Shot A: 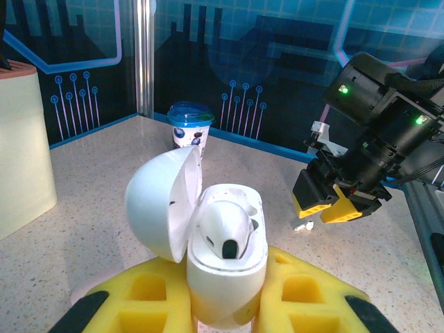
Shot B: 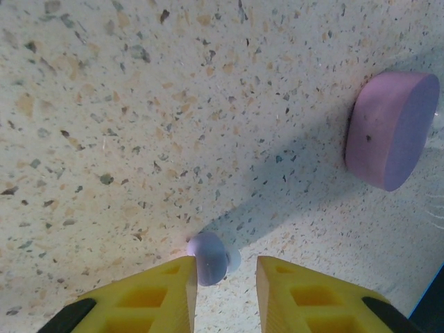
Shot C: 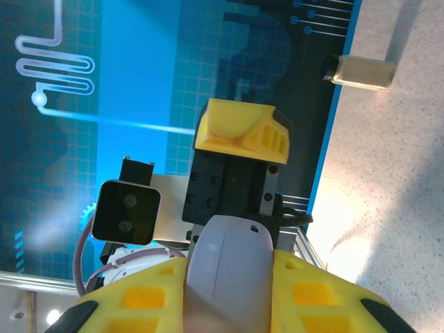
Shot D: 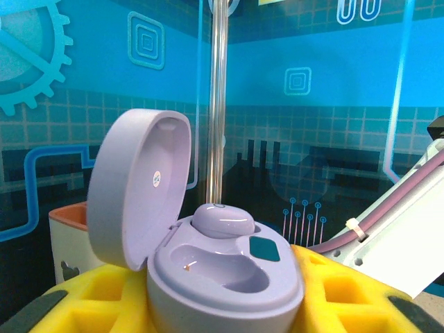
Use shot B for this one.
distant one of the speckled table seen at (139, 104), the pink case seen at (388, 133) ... pink case
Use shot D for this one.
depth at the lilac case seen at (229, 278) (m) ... 0.068
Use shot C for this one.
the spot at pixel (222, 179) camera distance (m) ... 0.187
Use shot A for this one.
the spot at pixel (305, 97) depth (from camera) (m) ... 0.657
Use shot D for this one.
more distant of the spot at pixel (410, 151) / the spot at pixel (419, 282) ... spot at pixel (410, 151)
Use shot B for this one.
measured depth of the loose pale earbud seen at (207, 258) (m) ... 0.100
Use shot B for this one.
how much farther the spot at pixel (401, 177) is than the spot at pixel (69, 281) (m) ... 0.055
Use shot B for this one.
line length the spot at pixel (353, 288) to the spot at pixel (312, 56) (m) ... 0.085
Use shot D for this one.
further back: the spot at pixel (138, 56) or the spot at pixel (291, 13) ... spot at pixel (291, 13)
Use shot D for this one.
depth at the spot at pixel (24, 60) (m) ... 0.444
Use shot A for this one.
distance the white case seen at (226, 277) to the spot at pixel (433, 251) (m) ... 0.502
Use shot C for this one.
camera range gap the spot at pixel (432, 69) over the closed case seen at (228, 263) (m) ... 0.278
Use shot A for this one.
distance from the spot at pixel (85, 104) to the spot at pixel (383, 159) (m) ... 0.644
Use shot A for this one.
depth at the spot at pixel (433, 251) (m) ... 0.420
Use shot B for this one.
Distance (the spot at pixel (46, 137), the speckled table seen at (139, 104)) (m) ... 0.025
